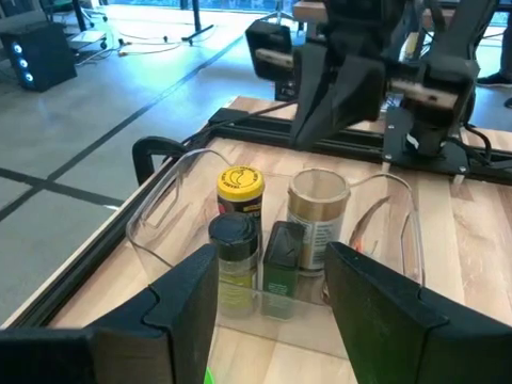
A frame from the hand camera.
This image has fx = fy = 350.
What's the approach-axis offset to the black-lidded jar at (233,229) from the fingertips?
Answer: 17.9 cm
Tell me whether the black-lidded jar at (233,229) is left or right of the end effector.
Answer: left
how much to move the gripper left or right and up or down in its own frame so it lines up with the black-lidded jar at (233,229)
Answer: left 2.2 cm and down 7.7 cm
